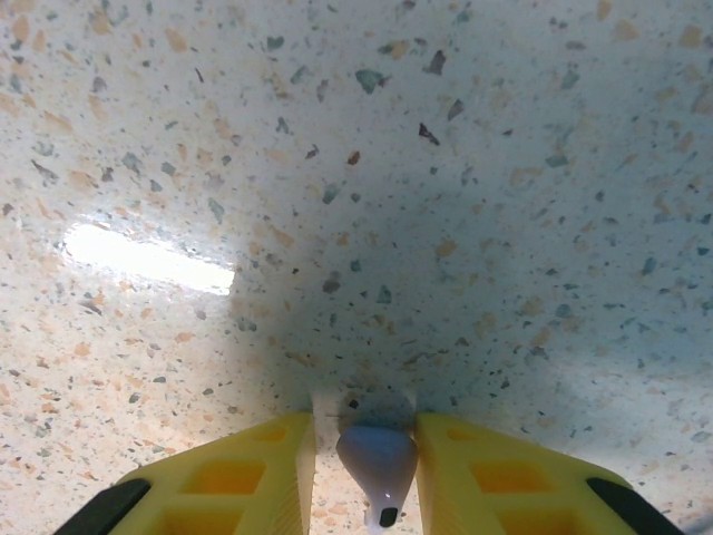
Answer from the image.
Operator: Which is further into the scene, the point at [373, 201] or the point at [88, 455]?
Robot: point at [88, 455]
Operator: Work out how far the point at [89, 282] is from the camera's viewpoint. In metres, please. Digits only.
Robot: 0.080
Operator: Which is further into the scene, the purple earbud at [375, 458] or the point at [516, 64]?
Robot: purple earbud at [375, 458]
Operator: Range to the point at [332, 139], in metres? Digits only.
Robot: 0.068
Operator: What's the distance from my viewpoint to the point at [438, 27], in metres? Digits only.
Robot: 0.061
Operator: Give me the direct distance from the purple earbud at [375, 458] to the point at [89, 282]. In metres, please. Digits only.
Robot: 0.063
Operator: Find the depth of the point at [153, 46]. In metres, please. Digits only.
Robot: 0.063
Operator: Between the point at [88, 455] and the point at [373, 201], what's the distance, in metres? Digits only.
Robot: 0.087
